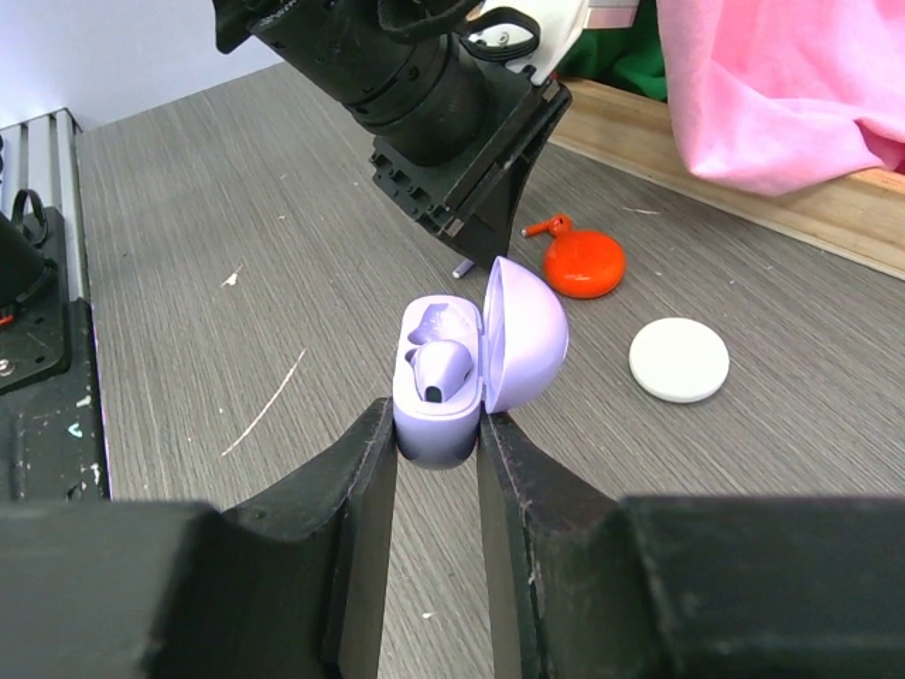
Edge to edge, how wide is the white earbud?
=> 0.5 in.
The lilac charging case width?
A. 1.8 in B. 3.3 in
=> A. 1.8 in
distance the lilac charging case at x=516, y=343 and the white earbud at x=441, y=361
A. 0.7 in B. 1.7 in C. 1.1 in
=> A. 0.7 in
